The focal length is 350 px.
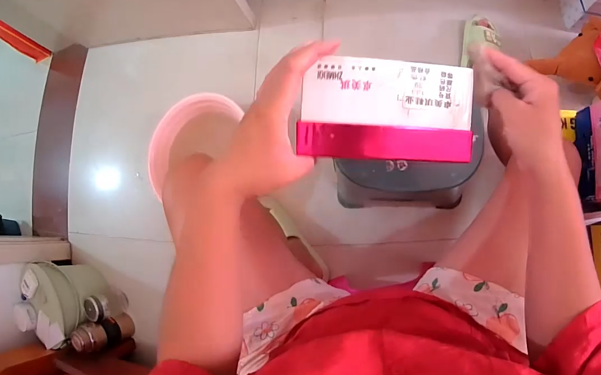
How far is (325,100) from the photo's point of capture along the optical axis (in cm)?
30.0

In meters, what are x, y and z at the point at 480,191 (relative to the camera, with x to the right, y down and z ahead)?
(0.446, 0.015, 0.778)

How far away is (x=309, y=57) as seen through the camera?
260 mm

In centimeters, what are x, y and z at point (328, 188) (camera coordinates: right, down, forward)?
(7.1, 0.3, 86.8)

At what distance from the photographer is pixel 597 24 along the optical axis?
0.553m

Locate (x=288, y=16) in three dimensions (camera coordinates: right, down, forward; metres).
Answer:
(-0.054, -0.517, 0.968)

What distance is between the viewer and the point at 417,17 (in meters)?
0.840

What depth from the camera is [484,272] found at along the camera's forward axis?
0.423 meters

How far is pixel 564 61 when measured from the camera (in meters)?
0.600

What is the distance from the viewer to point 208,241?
0.298m

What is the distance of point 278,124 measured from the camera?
27.6cm

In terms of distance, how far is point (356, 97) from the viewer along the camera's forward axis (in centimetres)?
29.7
